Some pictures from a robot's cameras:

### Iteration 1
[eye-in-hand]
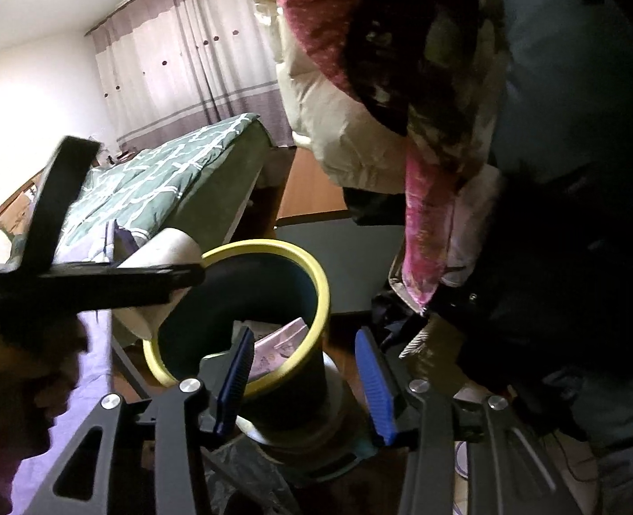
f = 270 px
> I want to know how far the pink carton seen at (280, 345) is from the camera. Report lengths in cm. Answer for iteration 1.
27.2 centimeters

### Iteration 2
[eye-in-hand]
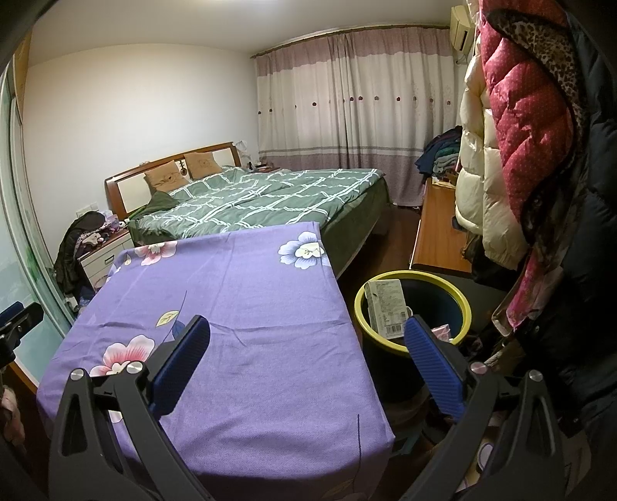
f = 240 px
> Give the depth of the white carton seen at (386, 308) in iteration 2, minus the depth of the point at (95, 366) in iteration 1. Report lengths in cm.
22.4 centimeters
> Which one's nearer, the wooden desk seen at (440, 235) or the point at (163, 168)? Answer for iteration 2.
The wooden desk seen at (440, 235)
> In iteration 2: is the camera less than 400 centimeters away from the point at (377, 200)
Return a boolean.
True
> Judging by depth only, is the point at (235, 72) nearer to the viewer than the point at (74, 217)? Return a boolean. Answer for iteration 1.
False
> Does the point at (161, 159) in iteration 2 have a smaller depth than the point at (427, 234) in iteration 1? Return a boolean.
False
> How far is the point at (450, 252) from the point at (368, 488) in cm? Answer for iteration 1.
75.7 centimeters
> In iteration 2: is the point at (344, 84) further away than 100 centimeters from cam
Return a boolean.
True
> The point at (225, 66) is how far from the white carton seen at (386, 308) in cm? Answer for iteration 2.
379.9 centimeters
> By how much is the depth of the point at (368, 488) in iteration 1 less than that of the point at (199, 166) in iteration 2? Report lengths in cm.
194.5 centimeters
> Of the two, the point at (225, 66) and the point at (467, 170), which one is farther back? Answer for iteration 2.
The point at (225, 66)
